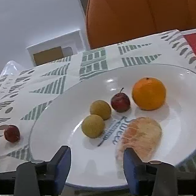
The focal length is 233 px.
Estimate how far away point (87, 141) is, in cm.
26.7
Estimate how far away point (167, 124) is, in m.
0.243
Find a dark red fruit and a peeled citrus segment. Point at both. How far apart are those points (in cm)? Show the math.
Dark red fruit: pixel (120, 101), depth ≈ 28.7 cm
Peeled citrus segment: pixel (140, 136), depth ≈ 22.2 cm
Gap in the image plane ≈ 3.5 cm
Depth gap = 28.7 − 22.2 = 6.5 cm
Total distance = √(gap in the image plane² + depth gap²) = √(3.5² + 6.5²) = 7.4 cm
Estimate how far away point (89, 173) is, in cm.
22.0
